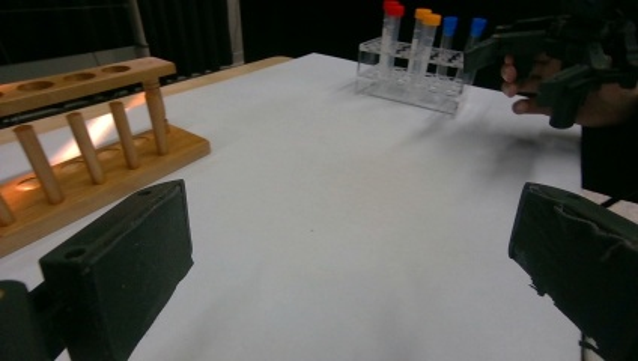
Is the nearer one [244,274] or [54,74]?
[244,274]

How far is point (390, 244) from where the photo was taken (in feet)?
0.786

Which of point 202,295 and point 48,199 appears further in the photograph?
point 48,199

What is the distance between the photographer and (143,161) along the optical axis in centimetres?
29.2

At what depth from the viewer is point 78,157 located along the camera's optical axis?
0.291m

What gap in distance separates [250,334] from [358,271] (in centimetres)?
7.9

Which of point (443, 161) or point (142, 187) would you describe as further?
point (443, 161)

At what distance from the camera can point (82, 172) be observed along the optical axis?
27.1 centimetres

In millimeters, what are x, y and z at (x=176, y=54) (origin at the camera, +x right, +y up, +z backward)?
(-1000, 889, -2286)

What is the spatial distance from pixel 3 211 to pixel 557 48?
473 mm

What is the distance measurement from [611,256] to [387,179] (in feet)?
0.833

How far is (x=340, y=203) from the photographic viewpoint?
277mm

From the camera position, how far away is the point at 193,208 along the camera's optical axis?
26.4cm

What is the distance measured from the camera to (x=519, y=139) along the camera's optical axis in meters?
0.401

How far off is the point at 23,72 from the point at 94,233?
1785mm

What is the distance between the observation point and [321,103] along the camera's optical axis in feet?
1.547

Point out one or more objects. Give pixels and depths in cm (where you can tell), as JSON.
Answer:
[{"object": "clear rack", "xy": [416, 91]}, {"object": "wooden rack", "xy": [83, 142], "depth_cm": 23.9}]

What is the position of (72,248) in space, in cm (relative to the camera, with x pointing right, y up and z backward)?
(-4.3, -1.2, -5.6)
